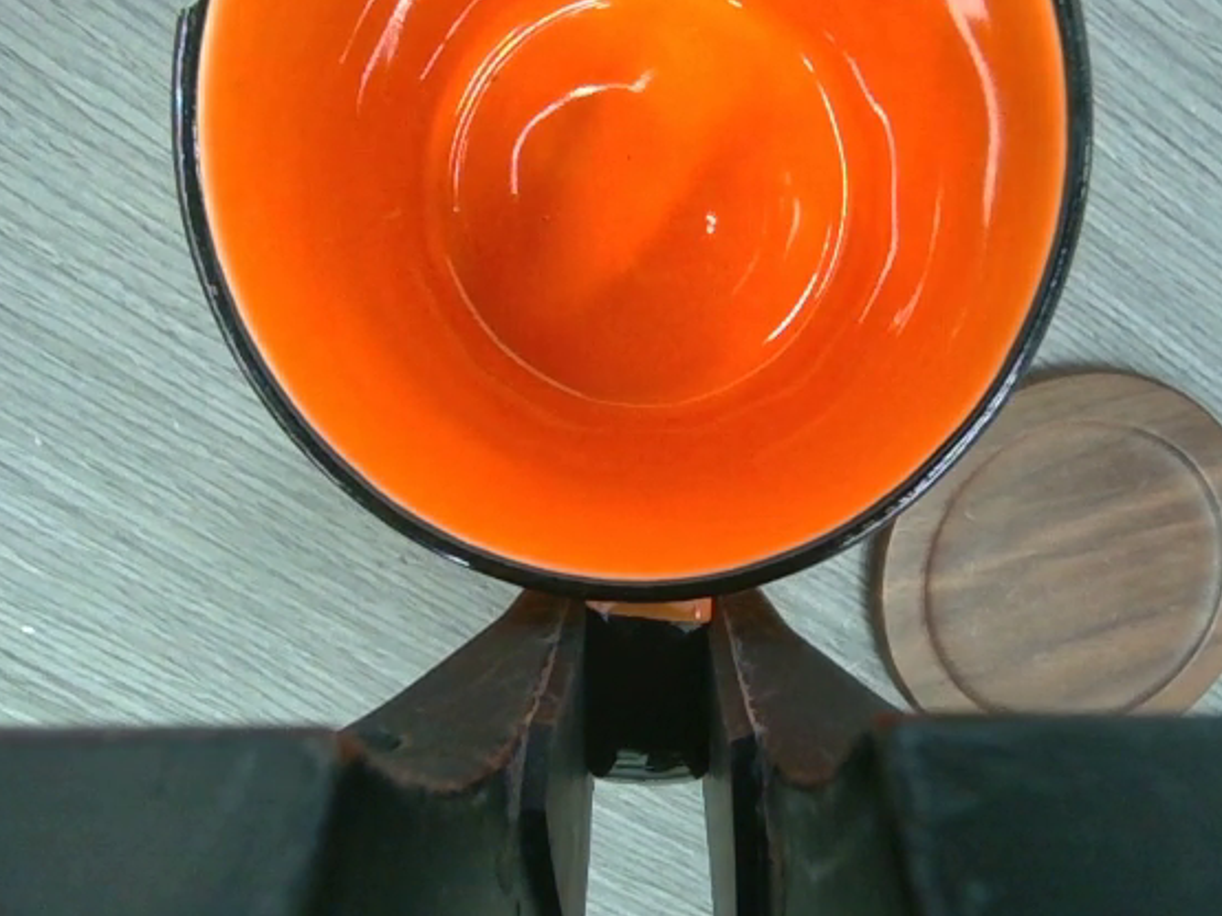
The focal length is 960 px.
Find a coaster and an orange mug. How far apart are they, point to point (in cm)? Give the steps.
Coaster: at (1073, 560), depth ≈ 20.6 cm
Orange mug: at (637, 175), depth ≈ 14.5 cm
Offset across the image ≈ 11.3 cm
Depth offset = 20.6 - 14.5 = 6.1 cm
Straight-line distance = √(offset across the image² + depth offset²) = √(11.3² + 6.1²) = 12.8 cm
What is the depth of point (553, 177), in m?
0.144
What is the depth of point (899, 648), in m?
0.205
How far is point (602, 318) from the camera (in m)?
0.148
